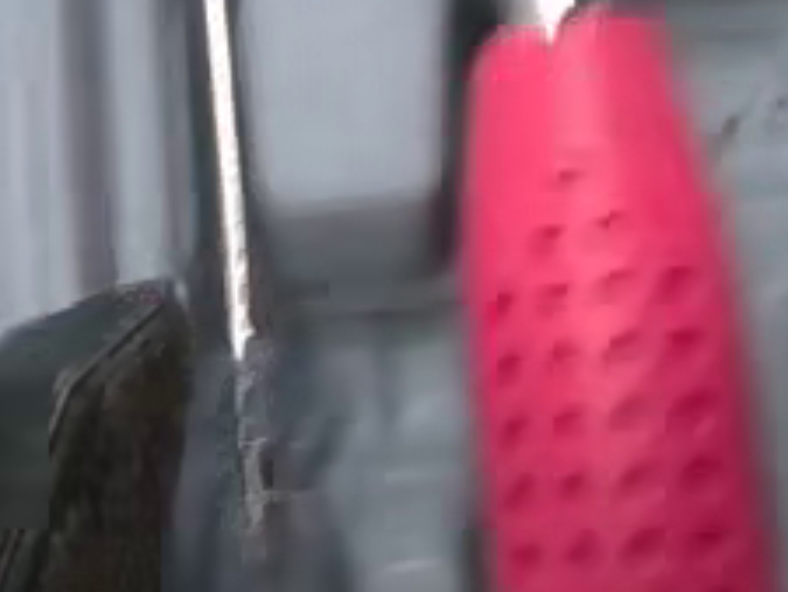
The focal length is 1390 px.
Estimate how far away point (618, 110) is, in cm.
9.6
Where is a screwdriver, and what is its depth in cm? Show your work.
Position in the image: (632, 590)
Edge pixels: (464, 266), (724, 232)
Size in pixels = sqrt((724 - 464)^2 + (266 - 232)^2) = 262 px
Actual size ≈ 1.8 cm
Depth = focal length * actual size / size in pixels = 1390 * 1.8 / 262 = 9.5 cm
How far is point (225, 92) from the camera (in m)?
0.108
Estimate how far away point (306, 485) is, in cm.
11.1
